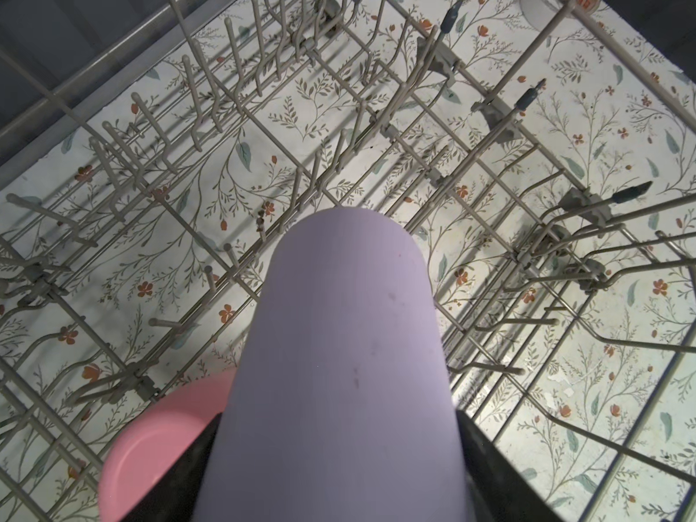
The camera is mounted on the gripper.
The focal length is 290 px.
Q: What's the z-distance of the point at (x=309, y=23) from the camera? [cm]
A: 32.5cm
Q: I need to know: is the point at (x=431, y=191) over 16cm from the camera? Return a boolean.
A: true
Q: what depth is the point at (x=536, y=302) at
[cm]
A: 32.5cm
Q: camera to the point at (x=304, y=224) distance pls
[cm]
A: 12.9cm
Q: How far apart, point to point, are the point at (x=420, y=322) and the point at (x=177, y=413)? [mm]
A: 125mm
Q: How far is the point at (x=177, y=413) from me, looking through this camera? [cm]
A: 13.9cm
